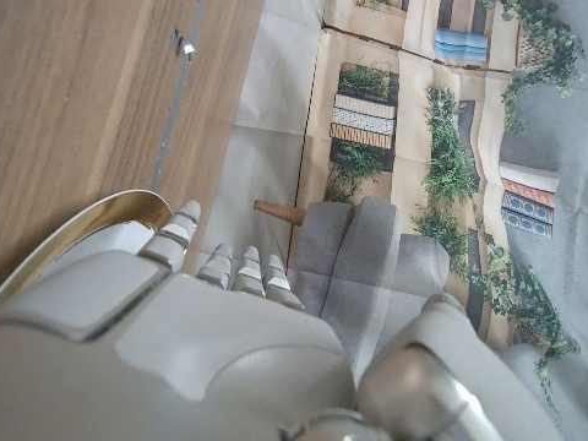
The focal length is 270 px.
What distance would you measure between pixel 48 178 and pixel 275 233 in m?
0.420

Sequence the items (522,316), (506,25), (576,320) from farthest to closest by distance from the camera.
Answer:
(506,25), (576,320), (522,316)

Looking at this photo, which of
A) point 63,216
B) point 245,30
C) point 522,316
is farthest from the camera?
point 522,316

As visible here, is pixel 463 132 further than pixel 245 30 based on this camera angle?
Yes

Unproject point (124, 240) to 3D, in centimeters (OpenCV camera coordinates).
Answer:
(-13.4, 1.5, 21.8)

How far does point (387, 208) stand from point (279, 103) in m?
0.286

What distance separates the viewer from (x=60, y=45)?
5.30 inches

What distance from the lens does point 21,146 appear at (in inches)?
4.95

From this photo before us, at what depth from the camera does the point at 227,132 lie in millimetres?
508

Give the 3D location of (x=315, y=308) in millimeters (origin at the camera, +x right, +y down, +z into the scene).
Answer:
(44, 164, 545)

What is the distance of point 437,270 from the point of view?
50.7 centimetres

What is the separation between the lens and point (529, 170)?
2.027 ft

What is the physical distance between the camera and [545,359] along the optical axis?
53.7 cm

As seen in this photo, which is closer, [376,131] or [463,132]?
[376,131]

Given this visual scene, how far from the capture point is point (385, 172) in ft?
1.767

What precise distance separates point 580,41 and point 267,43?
70.5 centimetres

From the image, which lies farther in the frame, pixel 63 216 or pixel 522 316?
pixel 522 316

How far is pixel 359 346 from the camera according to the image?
53.8 centimetres

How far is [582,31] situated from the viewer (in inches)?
24.31

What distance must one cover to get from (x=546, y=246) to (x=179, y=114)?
77.0cm

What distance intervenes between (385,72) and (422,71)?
0.095m

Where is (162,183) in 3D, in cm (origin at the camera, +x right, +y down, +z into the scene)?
(-13.3, -3.5, 28.0)

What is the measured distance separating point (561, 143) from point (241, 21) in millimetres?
717
